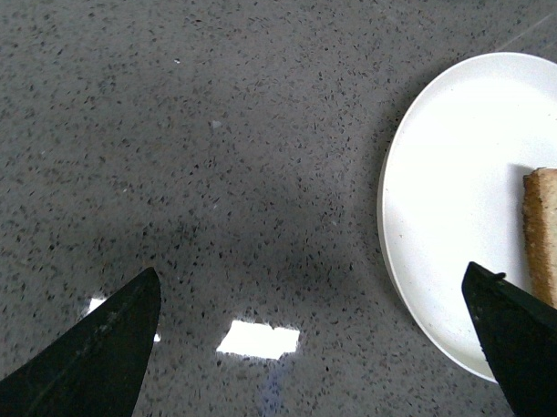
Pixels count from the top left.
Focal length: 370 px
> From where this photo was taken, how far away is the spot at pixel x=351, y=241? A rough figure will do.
Estimated at 19 cm.
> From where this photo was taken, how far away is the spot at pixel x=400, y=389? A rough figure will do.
Estimated at 19 cm.
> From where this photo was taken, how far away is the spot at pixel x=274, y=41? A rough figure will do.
Estimated at 19 cm.
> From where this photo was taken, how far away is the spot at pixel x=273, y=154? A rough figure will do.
Estimated at 18 cm.
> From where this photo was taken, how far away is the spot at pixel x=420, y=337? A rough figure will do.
Estimated at 19 cm.
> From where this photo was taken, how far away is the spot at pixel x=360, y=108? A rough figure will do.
Estimated at 20 cm.
